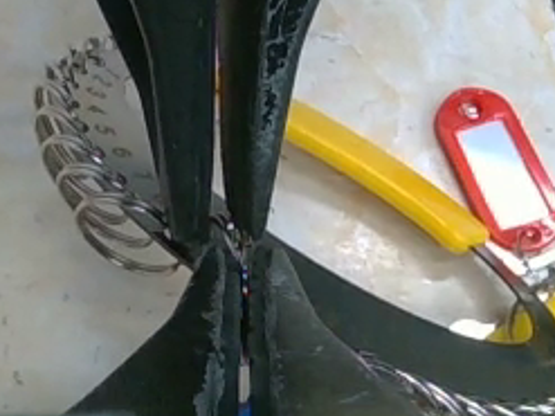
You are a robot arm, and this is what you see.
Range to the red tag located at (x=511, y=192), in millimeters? 234 millimeters
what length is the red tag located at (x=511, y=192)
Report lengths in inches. 1.9 inches
